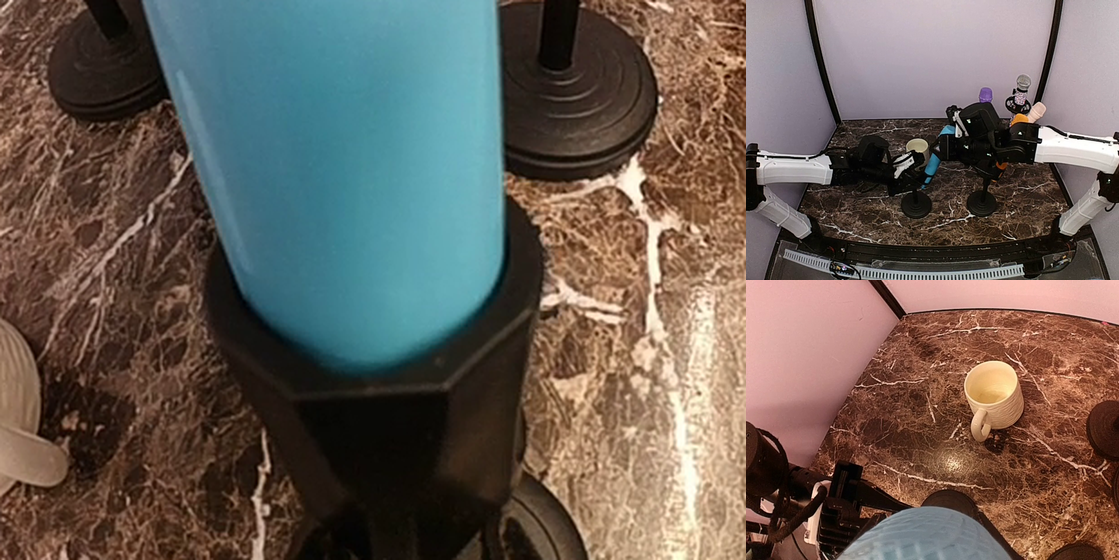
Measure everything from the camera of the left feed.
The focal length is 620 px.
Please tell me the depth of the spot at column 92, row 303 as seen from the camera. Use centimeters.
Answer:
~27.9 centimeters
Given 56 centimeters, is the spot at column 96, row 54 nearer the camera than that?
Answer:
yes
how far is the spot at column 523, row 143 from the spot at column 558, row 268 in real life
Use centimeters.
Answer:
~5.9 centimeters
